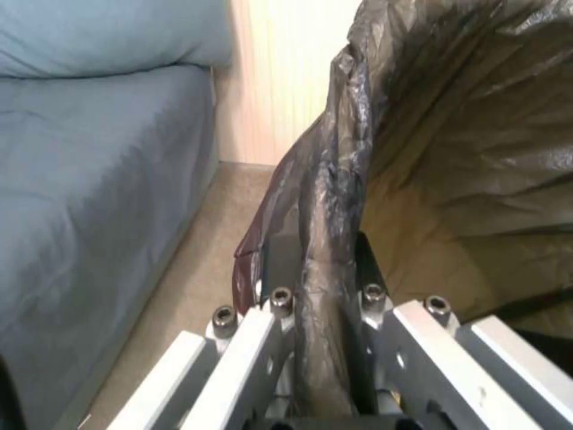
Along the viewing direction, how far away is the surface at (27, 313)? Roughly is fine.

It's 33 cm away.

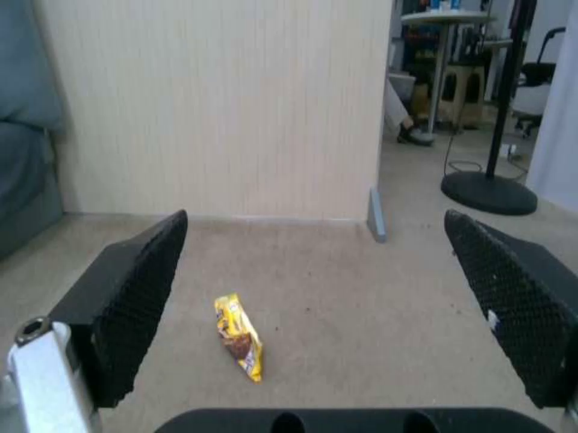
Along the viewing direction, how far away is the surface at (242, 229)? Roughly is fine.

It's 113 cm away.

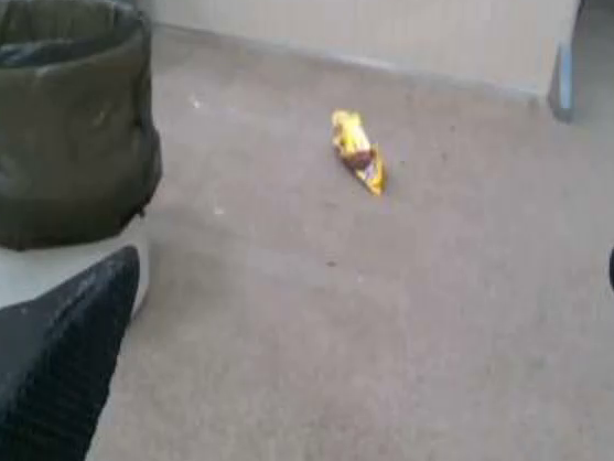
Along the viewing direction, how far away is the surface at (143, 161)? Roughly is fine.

It's 58 cm away.

